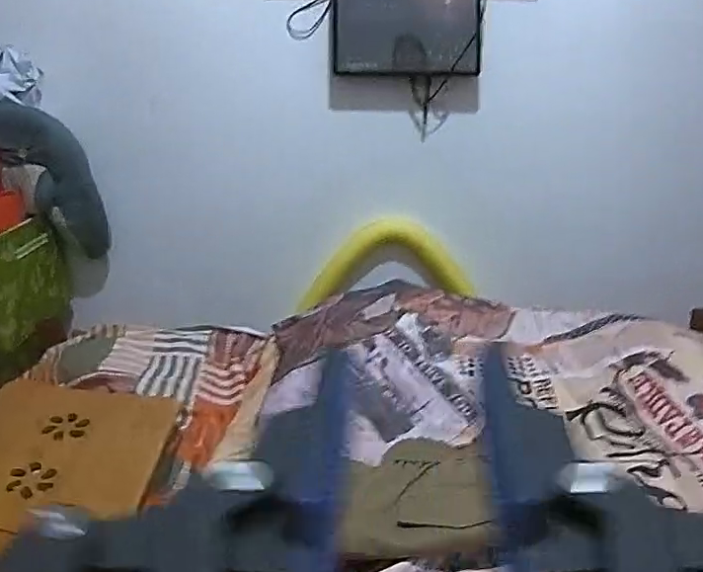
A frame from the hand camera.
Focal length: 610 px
Please tell me the depth of the spot at pixel (x=183, y=204) as seen from the camera. Use feet.
5.7 feet
Which is further into the scene, the spot at pixel (x=238, y=33) or the spot at pixel (x=261, y=347)?
The spot at pixel (x=238, y=33)
In this photo, does the spot at pixel (x=39, y=295) lie less than 8 feet from the point the shot was taken from? Yes or no?
Yes
What's the camera's distance to the spot at pixel (x=688, y=43), in feet?
5.0 feet
Give the depth of the spot at pixel (x=367, y=416) relative to the camera. Use feet.
2.8 feet
Depth of the spot at pixel (x=7, y=109) from the viewer, in feet?
4.8 feet
